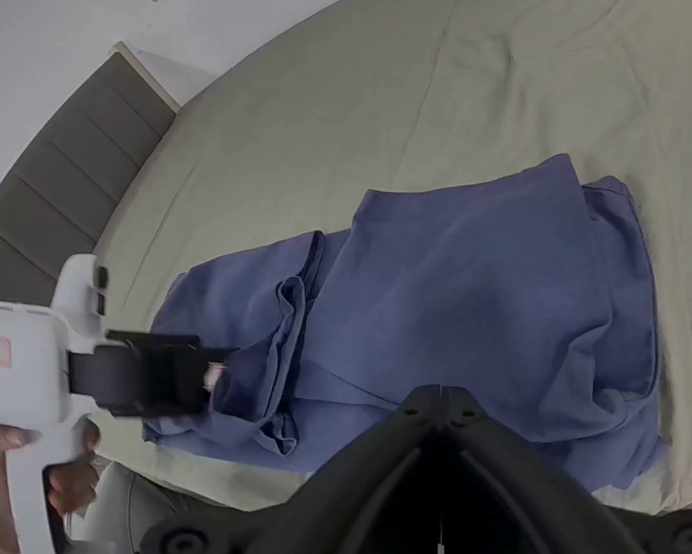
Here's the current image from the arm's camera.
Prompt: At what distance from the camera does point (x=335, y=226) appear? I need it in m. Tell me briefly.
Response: That's 0.331 meters.

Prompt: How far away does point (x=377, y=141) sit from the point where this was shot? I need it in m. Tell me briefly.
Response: Point (x=377, y=141) sits about 0.363 meters away.

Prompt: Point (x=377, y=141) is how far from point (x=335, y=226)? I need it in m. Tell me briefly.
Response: About 0.105 meters, straight-line.

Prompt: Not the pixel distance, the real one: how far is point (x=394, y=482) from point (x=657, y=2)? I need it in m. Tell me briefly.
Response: roughly 0.518 meters

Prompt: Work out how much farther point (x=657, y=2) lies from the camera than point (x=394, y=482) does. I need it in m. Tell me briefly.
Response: Roughly 0.165 meters.

